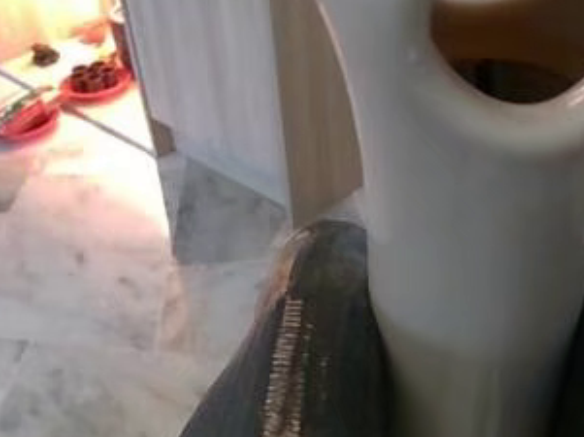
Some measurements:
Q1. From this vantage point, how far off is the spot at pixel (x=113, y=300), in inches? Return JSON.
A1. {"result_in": 51.5}

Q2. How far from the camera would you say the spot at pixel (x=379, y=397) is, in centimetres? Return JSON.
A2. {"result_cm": 7.2}

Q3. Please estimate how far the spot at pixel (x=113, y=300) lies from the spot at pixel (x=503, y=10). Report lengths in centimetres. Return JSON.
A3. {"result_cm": 128.7}

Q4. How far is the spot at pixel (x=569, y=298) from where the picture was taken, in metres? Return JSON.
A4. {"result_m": 0.068}

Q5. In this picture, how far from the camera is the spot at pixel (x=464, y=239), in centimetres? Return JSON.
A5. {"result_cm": 6.3}

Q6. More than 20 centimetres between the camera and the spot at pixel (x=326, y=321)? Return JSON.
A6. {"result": false}

